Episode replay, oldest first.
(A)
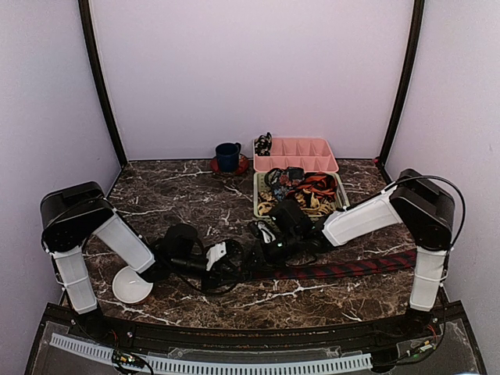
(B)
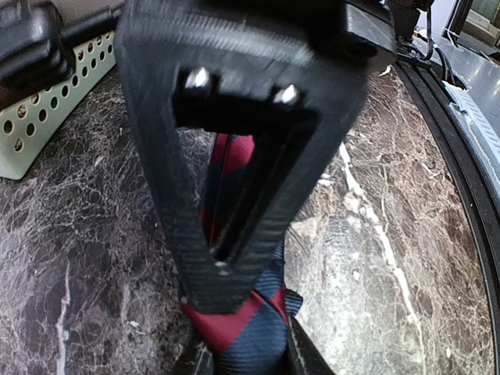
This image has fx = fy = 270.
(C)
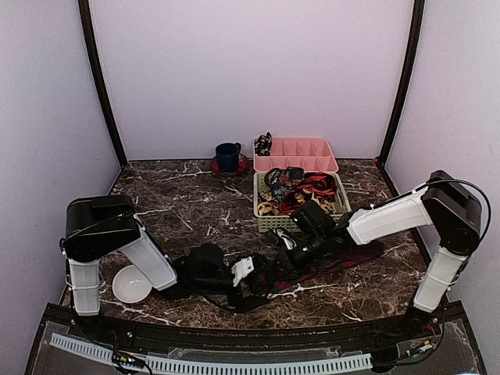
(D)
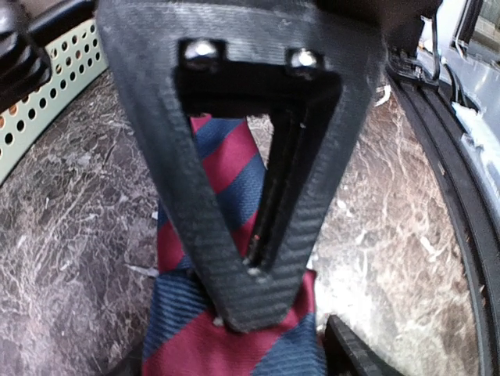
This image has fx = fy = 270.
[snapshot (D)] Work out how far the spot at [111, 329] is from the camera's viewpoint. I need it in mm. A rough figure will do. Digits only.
95
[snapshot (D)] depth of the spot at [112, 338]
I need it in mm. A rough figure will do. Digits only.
93
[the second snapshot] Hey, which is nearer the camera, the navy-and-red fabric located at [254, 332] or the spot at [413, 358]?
navy-and-red fabric located at [254, 332]
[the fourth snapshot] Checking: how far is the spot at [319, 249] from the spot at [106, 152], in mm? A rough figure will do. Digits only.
146
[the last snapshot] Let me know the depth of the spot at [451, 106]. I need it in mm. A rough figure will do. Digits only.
234
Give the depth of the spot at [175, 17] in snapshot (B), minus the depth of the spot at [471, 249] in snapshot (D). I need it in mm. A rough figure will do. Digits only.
-71
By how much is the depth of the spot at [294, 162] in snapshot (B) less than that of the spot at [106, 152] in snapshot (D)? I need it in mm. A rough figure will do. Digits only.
94
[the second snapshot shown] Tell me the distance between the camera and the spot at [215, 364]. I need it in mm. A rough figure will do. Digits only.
71
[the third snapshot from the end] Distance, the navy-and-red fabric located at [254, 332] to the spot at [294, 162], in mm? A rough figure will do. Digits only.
50
